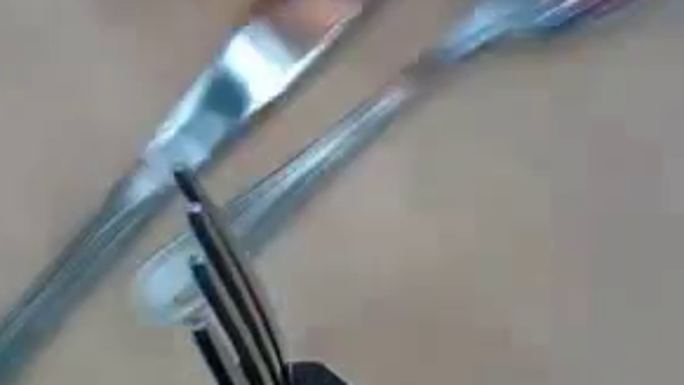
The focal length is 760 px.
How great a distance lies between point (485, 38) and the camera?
17.4cm

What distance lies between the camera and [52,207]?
19.7 cm

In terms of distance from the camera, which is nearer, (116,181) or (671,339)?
(671,339)

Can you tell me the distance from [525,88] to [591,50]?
0.56 inches

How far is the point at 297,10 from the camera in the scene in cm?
18.3

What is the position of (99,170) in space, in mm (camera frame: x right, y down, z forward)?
(-63, -6, 194)

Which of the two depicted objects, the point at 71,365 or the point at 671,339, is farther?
the point at 71,365

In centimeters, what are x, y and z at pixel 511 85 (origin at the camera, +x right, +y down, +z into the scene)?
(3.5, -2.2, 17.3)

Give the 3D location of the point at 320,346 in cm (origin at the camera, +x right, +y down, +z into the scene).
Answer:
(-0.5, 3.6, 18.0)

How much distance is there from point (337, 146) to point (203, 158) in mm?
34

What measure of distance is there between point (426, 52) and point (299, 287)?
6.0cm

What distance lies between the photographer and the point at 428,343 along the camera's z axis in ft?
0.574

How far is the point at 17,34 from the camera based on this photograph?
0.200 metres

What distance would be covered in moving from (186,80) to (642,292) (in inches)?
4.43

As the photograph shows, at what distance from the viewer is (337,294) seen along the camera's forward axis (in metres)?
0.179

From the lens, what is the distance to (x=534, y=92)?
0.172 meters

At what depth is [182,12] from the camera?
189 mm

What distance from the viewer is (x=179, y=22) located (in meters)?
0.190

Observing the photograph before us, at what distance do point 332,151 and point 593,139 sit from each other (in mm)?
55

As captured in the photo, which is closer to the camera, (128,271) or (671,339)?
(671,339)

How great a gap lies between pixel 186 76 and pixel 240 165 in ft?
0.087
